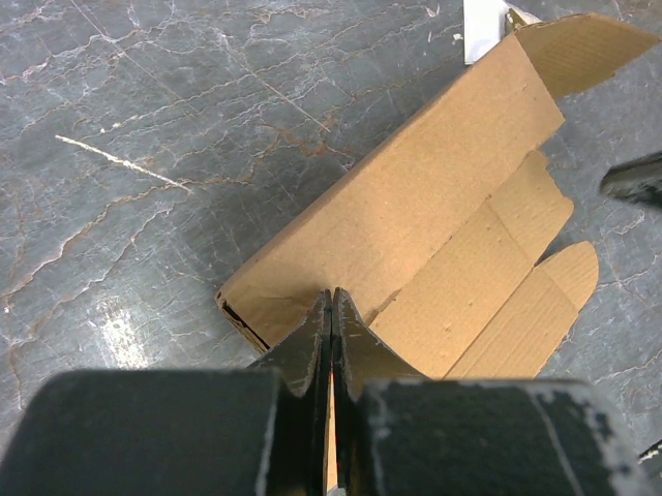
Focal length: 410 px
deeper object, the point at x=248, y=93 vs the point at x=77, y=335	the point at x=248, y=93
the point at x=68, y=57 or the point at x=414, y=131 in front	the point at x=414, y=131
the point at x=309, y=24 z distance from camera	25cm
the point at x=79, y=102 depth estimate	20cm
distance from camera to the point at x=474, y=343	27cm
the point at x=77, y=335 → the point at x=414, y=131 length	19cm
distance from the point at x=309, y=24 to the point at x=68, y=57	13cm
